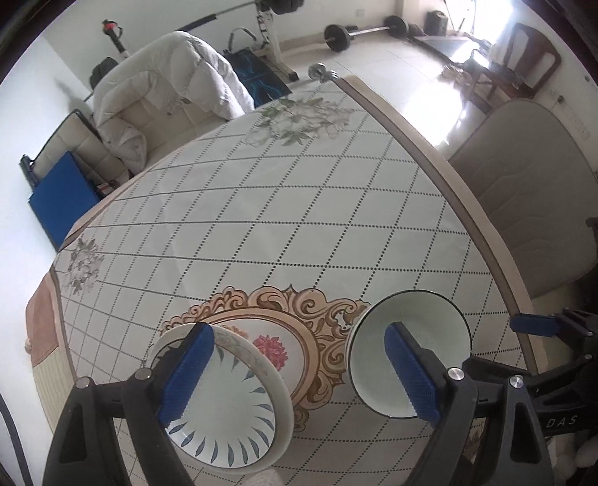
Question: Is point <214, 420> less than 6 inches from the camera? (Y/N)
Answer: N

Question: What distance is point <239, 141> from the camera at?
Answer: 38.9 centimetres

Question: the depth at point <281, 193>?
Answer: 34.3 centimetres

